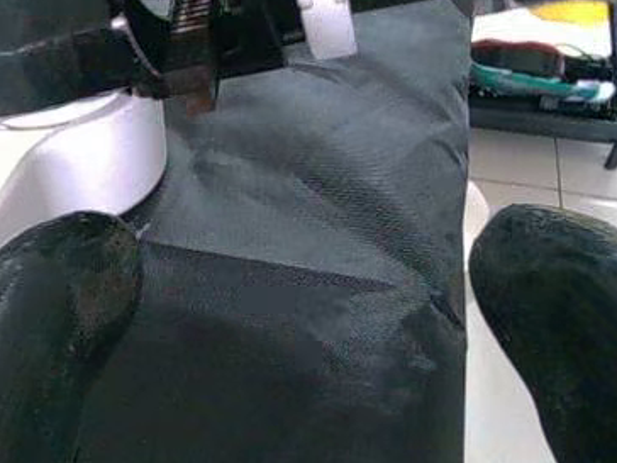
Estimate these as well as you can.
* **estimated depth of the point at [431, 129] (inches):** 8
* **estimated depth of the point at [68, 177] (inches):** 6
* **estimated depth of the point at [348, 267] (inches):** 7
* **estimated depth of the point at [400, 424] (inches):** 6
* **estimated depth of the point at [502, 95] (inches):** 37
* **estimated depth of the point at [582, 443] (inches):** 3
